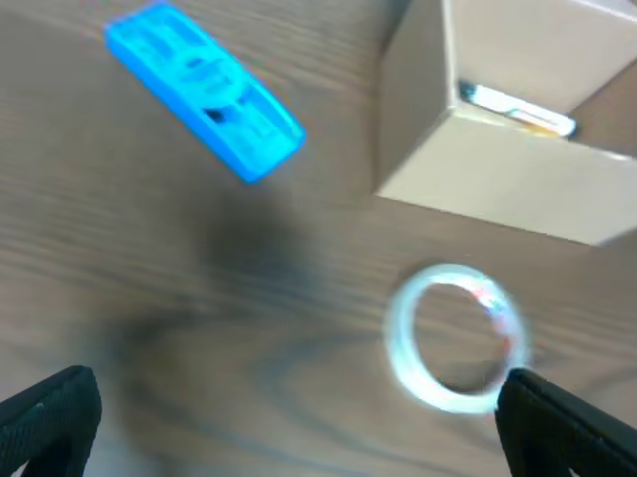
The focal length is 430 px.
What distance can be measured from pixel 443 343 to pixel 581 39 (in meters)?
0.257

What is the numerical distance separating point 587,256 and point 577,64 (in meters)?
0.156

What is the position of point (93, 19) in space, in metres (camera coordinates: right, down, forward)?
(-0.162, -0.158, 0.299)

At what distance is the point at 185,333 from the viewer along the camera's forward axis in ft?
0.780

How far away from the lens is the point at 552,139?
0.253m

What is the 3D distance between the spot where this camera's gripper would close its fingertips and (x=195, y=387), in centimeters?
15.4

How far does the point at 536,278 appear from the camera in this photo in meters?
0.326

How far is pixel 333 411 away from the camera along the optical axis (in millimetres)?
247

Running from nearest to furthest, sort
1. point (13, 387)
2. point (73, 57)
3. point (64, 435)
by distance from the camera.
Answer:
point (64, 435) < point (13, 387) < point (73, 57)

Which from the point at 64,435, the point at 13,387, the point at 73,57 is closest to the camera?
the point at 64,435

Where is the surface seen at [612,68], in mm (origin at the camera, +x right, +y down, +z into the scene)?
(235, -137, 355)

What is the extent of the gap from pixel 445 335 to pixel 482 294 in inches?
1.64

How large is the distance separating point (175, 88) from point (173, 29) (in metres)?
0.051

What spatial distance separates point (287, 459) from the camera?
0.753ft

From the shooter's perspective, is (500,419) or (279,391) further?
(279,391)

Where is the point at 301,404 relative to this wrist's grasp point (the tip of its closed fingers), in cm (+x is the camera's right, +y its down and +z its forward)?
(-0.4, 6.0, 14.8)

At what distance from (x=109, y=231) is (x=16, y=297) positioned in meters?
0.059

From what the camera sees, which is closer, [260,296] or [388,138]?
[260,296]

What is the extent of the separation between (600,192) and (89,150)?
33.4cm

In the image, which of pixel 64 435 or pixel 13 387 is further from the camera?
pixel 13 387

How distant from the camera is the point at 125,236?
24.8 centimetres

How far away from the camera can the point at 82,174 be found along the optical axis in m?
0.254

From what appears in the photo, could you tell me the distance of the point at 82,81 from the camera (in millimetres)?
277

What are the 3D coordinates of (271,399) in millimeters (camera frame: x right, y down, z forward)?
(-27, 90, 239)

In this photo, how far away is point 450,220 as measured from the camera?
32.3 cm

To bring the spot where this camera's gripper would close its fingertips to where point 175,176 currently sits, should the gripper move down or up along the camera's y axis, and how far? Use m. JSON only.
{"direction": "up", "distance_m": 0.073}

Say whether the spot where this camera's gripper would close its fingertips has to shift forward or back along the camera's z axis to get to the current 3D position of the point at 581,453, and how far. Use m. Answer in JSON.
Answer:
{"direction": "back", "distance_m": 0.025}
